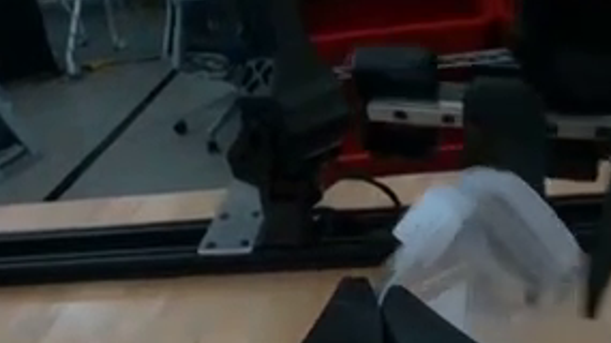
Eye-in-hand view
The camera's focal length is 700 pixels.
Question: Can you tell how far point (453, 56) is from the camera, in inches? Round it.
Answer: Roughly 71 inches from the viewpoint.

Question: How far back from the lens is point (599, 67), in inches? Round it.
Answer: Looks like 10 inches.

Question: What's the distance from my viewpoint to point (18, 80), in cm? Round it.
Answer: 432 centimeters.

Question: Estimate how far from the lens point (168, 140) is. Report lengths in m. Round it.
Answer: That's 3.23 meters.

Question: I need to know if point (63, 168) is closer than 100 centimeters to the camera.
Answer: No.

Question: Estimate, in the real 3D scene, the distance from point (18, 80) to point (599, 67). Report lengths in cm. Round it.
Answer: 450 centimeters or so.

